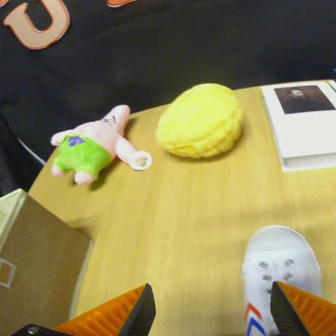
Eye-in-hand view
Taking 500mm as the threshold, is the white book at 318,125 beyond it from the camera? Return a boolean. False
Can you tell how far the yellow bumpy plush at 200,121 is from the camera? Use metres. 0.383m.
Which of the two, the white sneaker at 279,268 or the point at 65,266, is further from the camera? Looks like the point at 65,266.
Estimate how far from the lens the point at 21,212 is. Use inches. I'd estimate 10.8in.
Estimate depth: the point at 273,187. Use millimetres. Estimated at 326mm.
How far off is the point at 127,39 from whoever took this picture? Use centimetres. The point at 127,39 sits about 59.9cm away.
